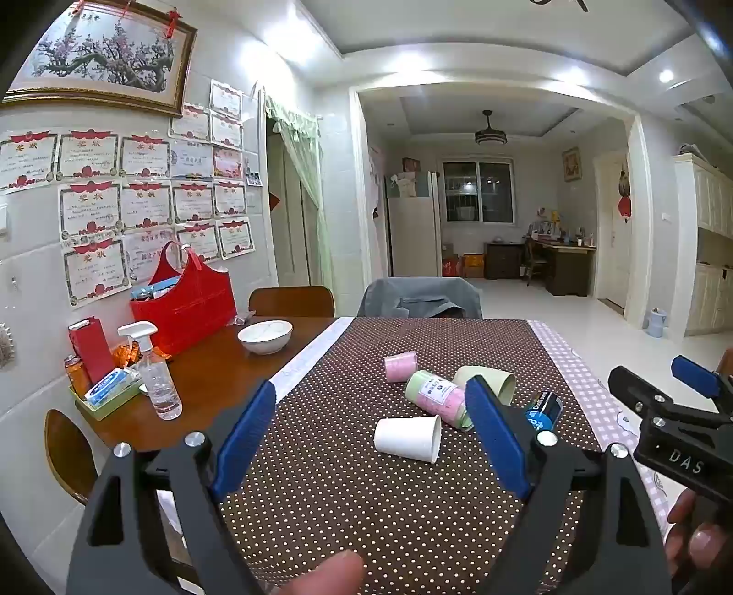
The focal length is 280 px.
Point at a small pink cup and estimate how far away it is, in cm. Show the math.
Location: (401, 366)
Edges: (385, 370), (417, 365)
Size in the image = sqrt((417 - 385)^2 + (370 - 365)^2) = 32 px
True size ≈ 6.6 cm
Depth = focal length * true size / size in the image = 280 * 6.6 / 32 = 57.8 cm
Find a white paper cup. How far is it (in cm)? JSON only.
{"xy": [407, 438], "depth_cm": 35.3}
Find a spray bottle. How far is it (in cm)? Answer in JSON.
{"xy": [153, 371], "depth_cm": 43.8}
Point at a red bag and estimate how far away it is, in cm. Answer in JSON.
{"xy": [185, 298], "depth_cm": 80.8}
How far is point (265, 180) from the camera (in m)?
1.582
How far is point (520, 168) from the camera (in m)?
4.133
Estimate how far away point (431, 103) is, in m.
2.921
